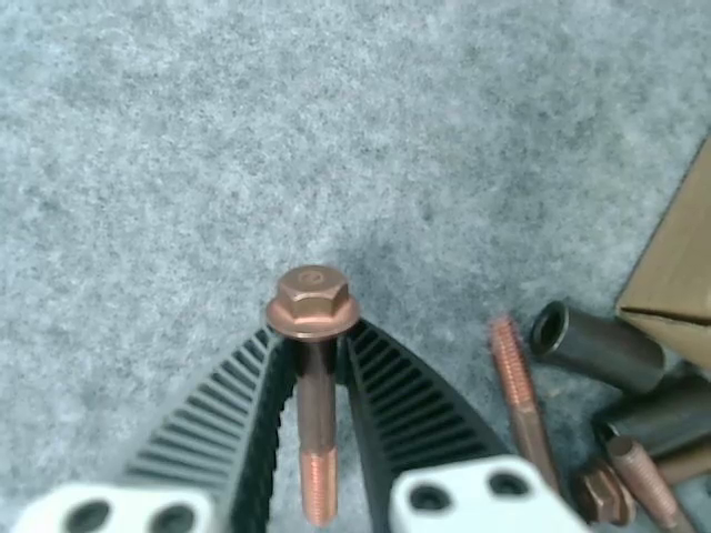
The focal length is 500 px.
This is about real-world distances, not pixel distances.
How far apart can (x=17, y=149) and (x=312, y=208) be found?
0.088 metres

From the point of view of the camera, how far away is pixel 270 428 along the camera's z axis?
98 mm

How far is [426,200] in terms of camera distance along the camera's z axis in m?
0.155

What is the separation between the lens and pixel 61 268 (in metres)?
0.147

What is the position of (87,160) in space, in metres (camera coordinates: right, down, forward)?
(-0.079, -0.033, 0.148)

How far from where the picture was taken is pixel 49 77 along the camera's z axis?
0.487 ft

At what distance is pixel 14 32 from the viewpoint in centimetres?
14.8

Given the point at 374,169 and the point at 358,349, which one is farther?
the point at 374,169

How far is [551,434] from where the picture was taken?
0.154m

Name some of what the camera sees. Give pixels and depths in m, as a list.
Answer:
- copper bolt (313,304): 0.112 m

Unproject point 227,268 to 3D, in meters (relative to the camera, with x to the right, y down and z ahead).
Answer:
(-0.038, -0.002, 0.150)

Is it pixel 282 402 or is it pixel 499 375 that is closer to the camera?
pixel 282 402

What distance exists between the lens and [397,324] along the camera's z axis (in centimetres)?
15.3

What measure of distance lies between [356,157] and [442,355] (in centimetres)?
6.7

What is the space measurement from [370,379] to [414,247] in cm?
6.1

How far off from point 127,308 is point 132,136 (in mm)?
51

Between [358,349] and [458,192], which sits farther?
[458,192]

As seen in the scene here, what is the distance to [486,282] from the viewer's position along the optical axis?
0.510 ft
